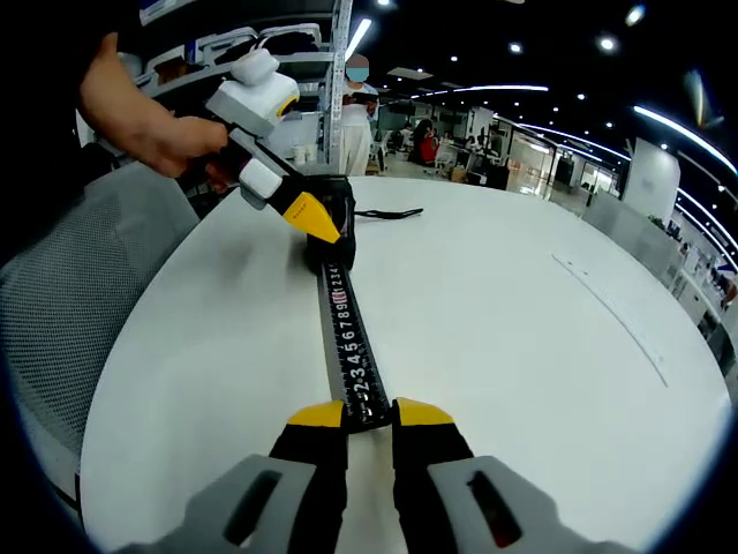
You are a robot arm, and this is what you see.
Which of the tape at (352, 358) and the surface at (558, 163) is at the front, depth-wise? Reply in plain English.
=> That would be the tape at (352, 358).
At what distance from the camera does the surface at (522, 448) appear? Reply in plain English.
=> Depth: 4.1 inches.
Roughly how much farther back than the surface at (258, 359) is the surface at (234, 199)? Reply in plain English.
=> Close to 11.4 inches.
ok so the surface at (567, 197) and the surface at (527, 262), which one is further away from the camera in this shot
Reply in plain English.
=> The surface at (567, 197) sits farther back.
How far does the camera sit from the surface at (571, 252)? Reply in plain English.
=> The depth is 14.1 inches.
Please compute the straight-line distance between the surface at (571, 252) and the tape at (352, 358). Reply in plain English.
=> Just about 18.3 inches.
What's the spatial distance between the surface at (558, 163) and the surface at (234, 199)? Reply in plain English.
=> Just about 247.6 inches.
